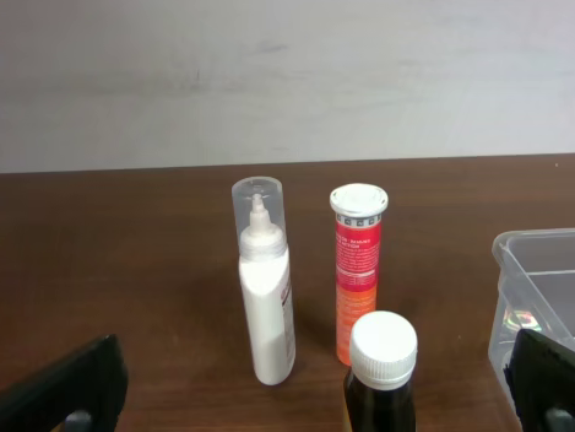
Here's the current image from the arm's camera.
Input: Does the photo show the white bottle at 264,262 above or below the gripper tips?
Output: Above.
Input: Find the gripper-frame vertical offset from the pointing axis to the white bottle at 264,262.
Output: 0.062m down.
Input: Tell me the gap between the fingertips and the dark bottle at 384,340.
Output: 0.088m.
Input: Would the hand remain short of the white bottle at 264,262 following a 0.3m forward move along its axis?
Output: No.
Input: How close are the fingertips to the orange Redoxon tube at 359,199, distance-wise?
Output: 0.149m.
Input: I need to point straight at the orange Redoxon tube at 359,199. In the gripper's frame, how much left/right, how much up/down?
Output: 0.023m right; 0.025m down.
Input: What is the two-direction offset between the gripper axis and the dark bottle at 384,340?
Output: 0.029m right; 0.056m down.
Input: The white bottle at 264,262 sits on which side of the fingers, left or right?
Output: Left.
